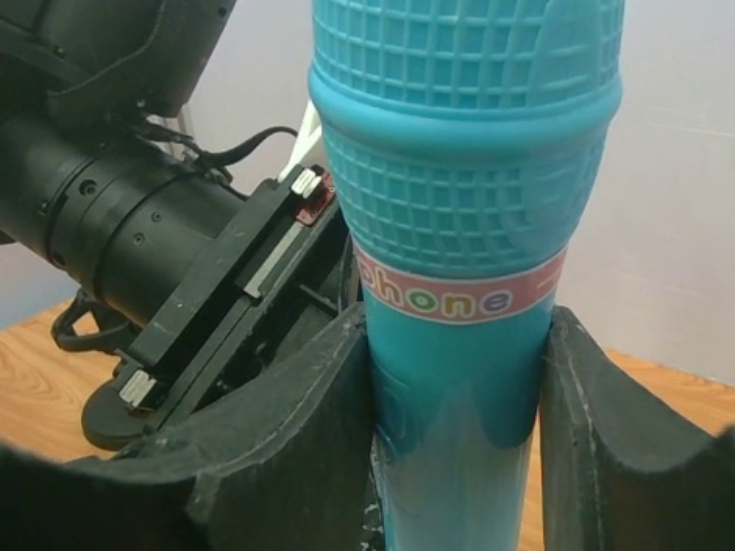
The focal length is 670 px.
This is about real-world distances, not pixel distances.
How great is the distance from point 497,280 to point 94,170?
18.4 centimetres

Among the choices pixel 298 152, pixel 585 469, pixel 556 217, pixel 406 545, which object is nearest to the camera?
pixel 585 469

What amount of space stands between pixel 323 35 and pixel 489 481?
0.089 meters

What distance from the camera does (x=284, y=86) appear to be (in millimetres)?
800

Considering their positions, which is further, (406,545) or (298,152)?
(298,152)

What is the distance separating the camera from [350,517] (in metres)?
0.117

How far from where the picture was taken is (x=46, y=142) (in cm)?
24.5

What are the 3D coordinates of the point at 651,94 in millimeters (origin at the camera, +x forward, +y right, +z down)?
(520, 235, -150)

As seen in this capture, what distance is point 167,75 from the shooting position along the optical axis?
24.0cm

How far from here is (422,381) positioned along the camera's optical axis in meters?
0.115

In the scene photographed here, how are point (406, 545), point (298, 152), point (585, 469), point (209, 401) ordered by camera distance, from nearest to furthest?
point (585, 469), point (406, 545), point (209, 401), point (298, 152)

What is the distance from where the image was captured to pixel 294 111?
806 mm

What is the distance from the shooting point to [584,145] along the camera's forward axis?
3.32 inches

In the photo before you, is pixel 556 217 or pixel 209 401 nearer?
pixel 556 217

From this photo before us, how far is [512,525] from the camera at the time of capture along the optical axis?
0.145 m

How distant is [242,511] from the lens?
0.068 metres

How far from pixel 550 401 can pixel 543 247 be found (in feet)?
0.073

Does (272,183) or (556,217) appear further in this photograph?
(272,183)

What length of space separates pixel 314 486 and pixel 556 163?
0.177 ft

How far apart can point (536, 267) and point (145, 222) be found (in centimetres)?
16.8

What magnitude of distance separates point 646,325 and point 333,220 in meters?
0.487

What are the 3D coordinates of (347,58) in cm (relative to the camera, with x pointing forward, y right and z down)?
(8.3, -0.2, -2.7)

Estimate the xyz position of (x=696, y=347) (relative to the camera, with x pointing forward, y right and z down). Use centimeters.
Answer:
(58.8, 30.6, 6.8)
